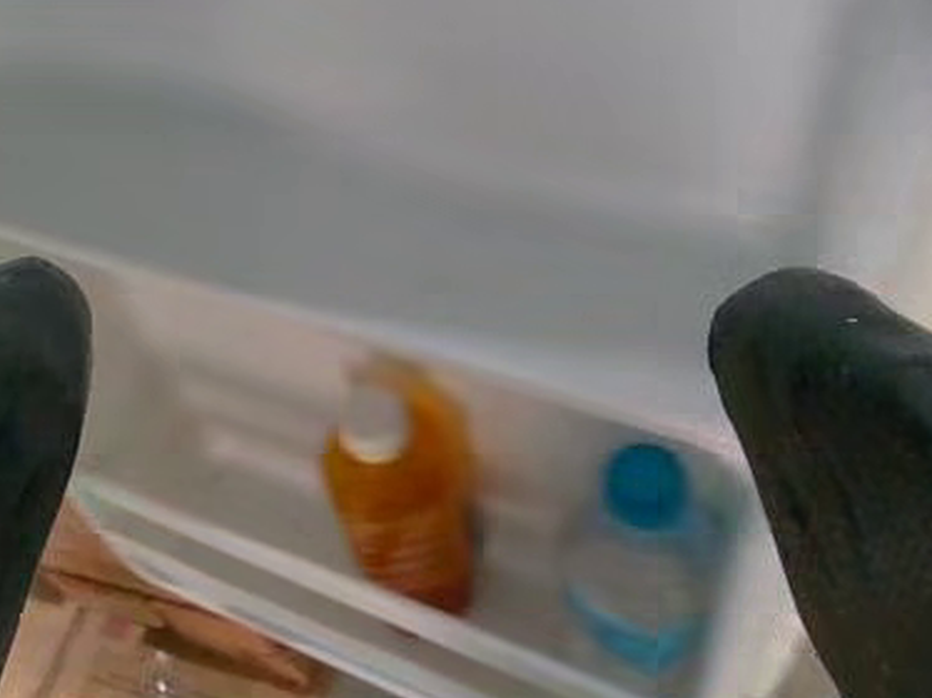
The width across the orange bottle at (x=392, y=472) works out to 6 centimeters.
In reality, the white cap is 3 centimeters wide.
The distance between the lens and the orange bottle at (x=392, y=472) is 42 centimeters.
The image puts the blue-capped bottle at (x=634, y=554) at a depth of 37 centimeters.
The real-world distance between the orange bottle at (x=392, y=472) and the white cap at (x=375, y=427) is approximately 2 centimeters.
